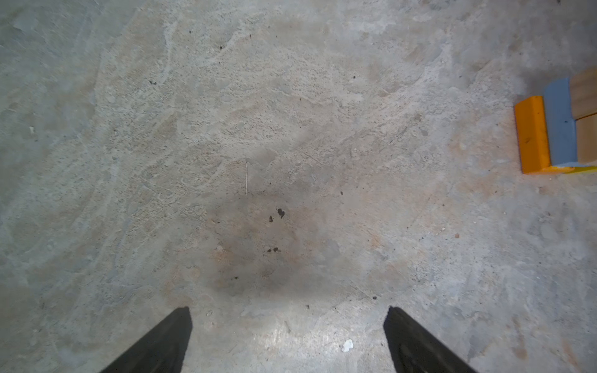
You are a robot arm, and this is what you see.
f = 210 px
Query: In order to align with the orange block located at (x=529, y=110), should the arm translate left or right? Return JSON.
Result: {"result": "right"}
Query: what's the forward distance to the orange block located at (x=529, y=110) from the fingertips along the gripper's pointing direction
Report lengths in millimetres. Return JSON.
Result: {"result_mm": 120}
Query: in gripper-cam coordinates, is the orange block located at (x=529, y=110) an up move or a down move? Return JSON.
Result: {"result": "up"}
